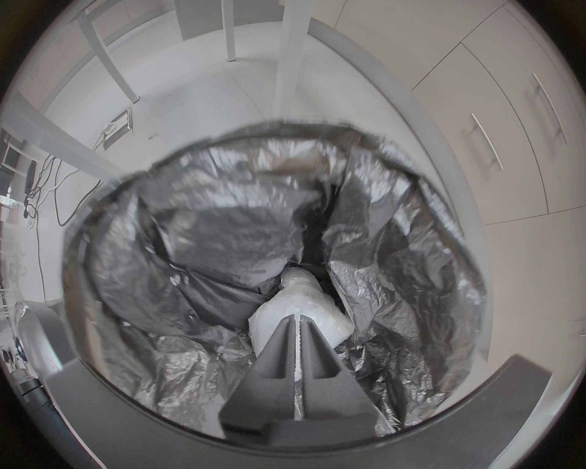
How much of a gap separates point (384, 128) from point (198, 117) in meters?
0.513

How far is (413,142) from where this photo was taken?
400 mm

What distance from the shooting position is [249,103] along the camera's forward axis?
0.316 meters

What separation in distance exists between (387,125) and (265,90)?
1.236ft

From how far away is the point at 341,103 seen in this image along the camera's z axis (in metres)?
0.364

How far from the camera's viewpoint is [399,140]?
1.270 feet

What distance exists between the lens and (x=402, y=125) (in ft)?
1.319

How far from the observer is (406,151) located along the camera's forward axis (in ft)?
1.270

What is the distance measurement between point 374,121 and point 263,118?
1.072ft

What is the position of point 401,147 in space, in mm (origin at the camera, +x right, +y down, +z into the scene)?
(326, -263, 385)

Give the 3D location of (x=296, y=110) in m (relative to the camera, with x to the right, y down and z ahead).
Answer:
(0.007, -0.311, 0.335)

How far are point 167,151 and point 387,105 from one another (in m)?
0.675

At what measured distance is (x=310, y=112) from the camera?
341 millimetres

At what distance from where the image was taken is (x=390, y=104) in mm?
406

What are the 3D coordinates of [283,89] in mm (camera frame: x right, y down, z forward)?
(-18, -242, 205)

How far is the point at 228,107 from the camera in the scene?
0.305m

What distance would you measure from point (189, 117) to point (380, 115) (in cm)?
54.4

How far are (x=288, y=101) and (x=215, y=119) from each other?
7.34 inches

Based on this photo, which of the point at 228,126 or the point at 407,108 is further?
the point at 407,108
